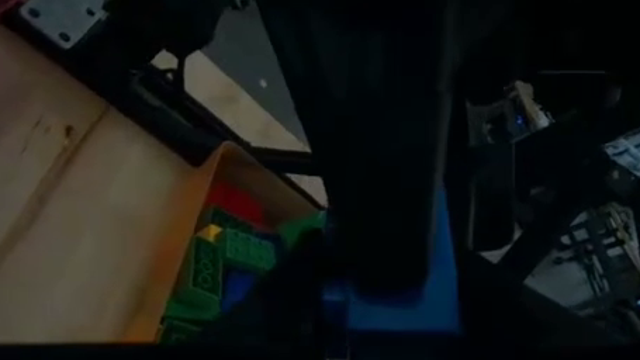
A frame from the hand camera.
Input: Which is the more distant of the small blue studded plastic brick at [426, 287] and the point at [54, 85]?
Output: The point at [54, 85]
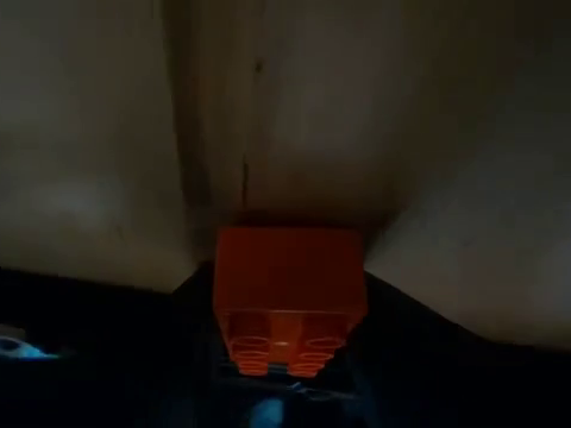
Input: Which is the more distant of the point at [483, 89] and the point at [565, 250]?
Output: The point at [565, 250]
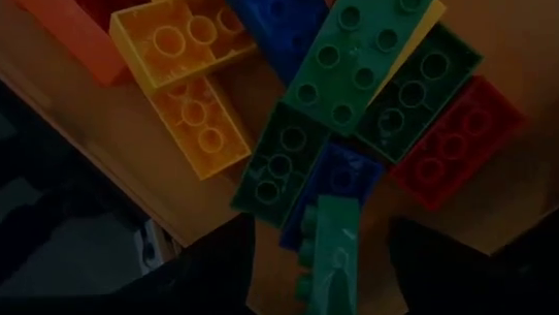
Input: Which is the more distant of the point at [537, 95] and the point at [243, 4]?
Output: The point at [537, 95]
